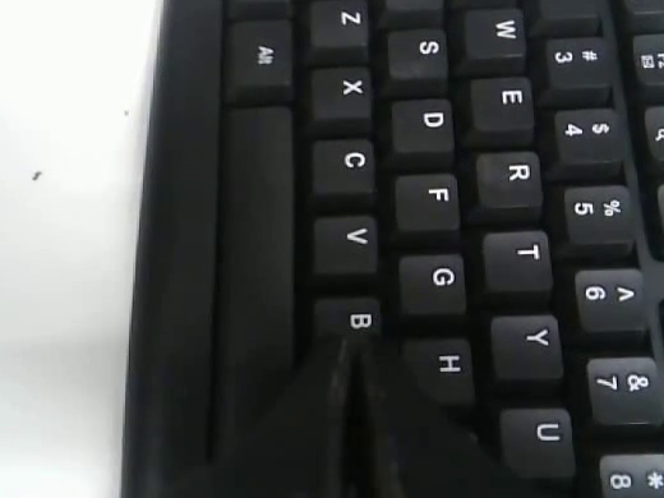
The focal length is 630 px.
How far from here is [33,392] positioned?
15.8 cm

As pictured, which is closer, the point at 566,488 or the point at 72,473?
the point at 566,488

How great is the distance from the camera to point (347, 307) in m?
0.139

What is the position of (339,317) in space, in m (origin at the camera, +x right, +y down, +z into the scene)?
(0.002, 0.015, 0.139)

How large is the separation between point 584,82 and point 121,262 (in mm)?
124

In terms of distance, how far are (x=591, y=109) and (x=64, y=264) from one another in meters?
0.138

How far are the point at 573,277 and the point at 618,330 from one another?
0.014 m

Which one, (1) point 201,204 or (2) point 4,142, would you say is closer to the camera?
(1) point 201,204

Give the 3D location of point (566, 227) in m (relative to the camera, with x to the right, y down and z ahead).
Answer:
(0.053, -0.005, 0.141)

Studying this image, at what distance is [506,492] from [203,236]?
0.100 metres

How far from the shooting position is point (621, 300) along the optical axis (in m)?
0.136

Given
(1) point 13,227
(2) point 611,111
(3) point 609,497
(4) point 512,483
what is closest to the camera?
(4) point 512,483

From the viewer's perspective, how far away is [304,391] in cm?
9.2

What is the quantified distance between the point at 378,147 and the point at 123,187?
0.070 metres

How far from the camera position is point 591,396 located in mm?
131

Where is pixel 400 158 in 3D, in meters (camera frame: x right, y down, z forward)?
(0.016, -0.021, 0.148)

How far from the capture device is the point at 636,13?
0.154 meters

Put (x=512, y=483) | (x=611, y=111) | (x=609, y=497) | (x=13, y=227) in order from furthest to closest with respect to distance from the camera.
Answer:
(x=13, y=227)
(x=611, y=111)
(x=609, y=497)
(x=512, y=483)

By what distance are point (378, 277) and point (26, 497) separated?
3.84 inches

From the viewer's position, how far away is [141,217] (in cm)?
15.8

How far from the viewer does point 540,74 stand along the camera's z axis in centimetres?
15.2

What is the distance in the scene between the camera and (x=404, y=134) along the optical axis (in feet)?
0.489
